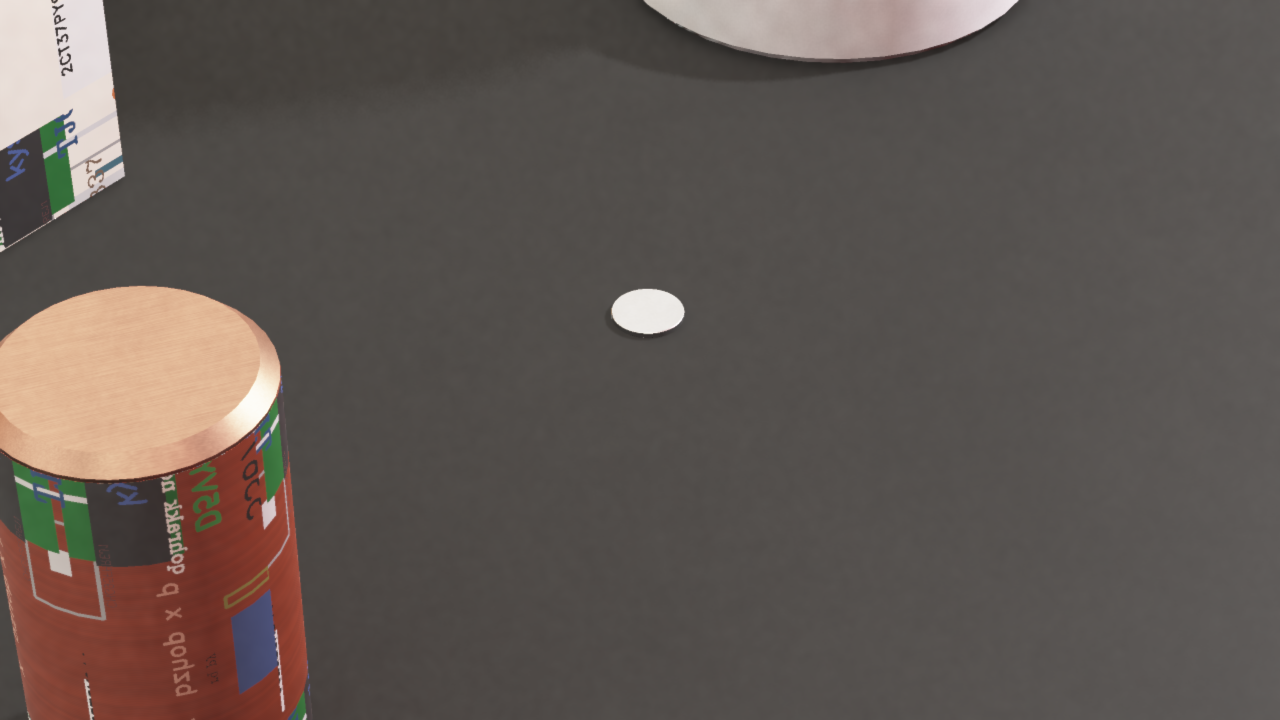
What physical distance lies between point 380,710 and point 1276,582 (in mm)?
234

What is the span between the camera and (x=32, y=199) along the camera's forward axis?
0.878 m

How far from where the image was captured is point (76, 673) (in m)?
0.654

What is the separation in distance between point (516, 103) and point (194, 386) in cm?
32.5

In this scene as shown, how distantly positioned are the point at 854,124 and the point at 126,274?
9.18 inches

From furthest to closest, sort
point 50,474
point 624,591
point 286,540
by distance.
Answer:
point 624,591 → point 286,540 → point 50,474

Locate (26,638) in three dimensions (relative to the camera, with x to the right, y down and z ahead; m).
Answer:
(-0.137, 0.062, 0.660)

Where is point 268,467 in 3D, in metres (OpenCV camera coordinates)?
(-0.081, 0.023, 0.640)

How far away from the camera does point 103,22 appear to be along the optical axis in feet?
2.863

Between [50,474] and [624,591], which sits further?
[624,591]

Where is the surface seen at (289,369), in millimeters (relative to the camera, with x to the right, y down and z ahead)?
(-99, 3, 834)

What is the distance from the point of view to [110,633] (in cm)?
64.3

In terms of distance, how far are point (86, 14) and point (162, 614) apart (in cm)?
28.0

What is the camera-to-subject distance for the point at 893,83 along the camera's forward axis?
951 millimetres

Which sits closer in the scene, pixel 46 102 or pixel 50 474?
pixel 50 474

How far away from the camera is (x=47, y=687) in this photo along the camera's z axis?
66.4 cm

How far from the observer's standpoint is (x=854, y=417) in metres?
0.818

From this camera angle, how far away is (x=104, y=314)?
65.3cm

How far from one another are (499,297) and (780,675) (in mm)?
174

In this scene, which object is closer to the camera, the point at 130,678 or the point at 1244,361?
the point at 130,678

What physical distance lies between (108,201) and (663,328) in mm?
180

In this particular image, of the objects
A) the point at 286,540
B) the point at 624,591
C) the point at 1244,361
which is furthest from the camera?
the point at 1244,361

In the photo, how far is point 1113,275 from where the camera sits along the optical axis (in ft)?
2.856
